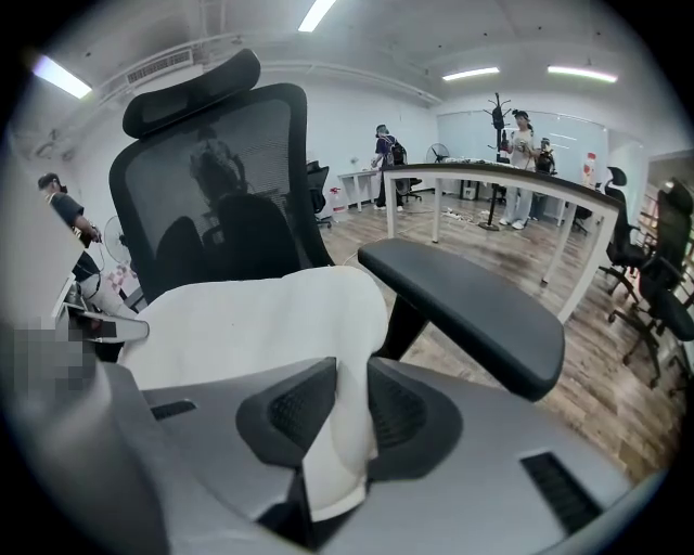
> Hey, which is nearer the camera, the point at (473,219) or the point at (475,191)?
point at (473,219)
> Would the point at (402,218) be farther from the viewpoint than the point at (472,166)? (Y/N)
Y
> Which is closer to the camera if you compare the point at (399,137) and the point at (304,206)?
point at (304,206)
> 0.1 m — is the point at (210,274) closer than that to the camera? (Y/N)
N
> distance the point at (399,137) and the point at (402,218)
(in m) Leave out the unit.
2.49
